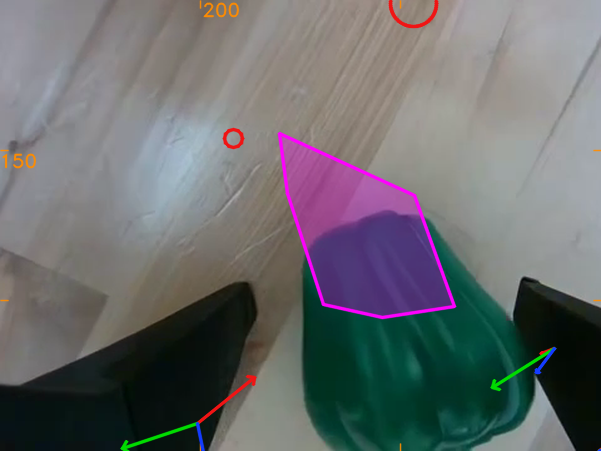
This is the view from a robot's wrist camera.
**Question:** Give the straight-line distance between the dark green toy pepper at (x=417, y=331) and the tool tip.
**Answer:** 0.028 meters

